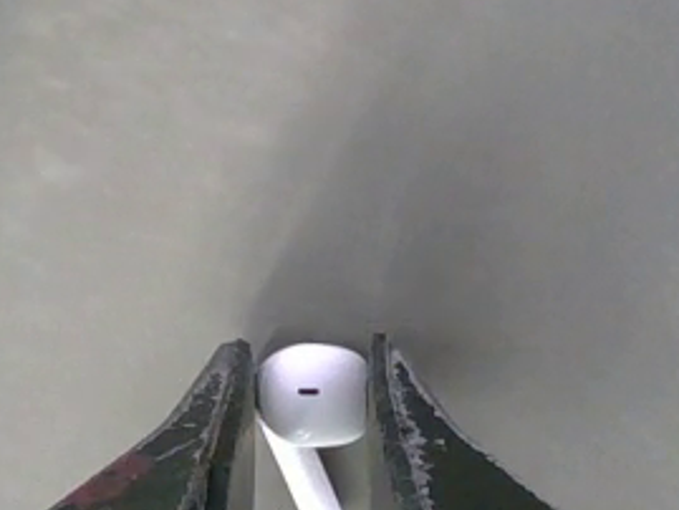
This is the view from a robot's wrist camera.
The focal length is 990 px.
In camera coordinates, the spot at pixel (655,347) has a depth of 5.6 in.
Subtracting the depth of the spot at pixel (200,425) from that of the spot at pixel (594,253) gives 1.3 in.
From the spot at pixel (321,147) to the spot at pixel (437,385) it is 1.6 in.
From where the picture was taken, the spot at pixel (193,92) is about 5.8 in away.
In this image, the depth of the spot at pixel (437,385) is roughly 5.9 in.
